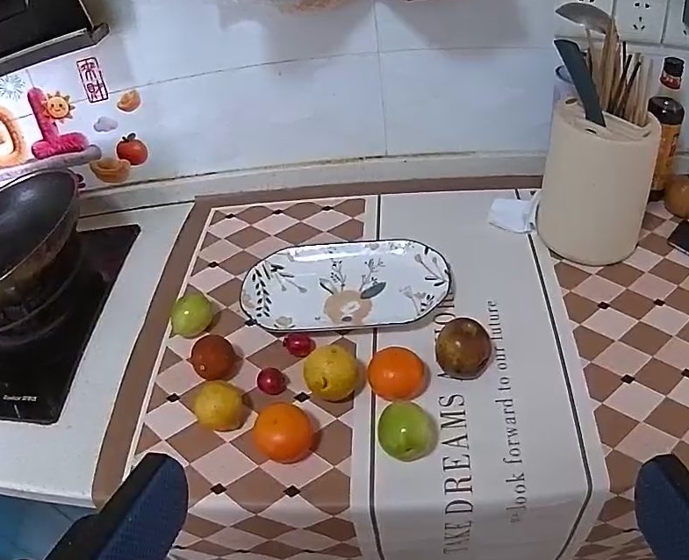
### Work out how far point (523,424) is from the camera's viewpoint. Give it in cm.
About 55.3 cm.

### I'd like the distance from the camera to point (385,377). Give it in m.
About 0.582 m.

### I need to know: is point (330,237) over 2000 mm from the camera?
No.

